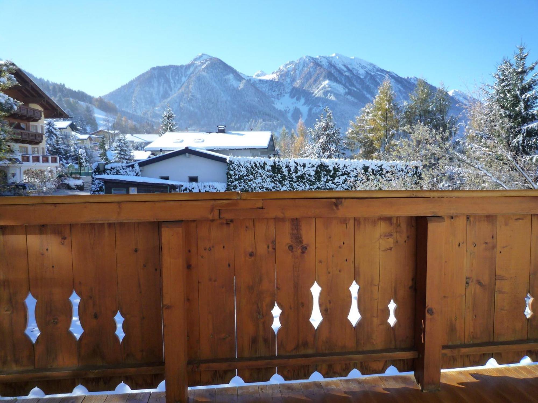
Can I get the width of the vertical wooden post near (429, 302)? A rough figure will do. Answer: 0.1m.
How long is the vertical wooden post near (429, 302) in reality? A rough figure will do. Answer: 0.8m.
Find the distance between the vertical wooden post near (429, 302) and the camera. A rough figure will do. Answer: 1.8m.
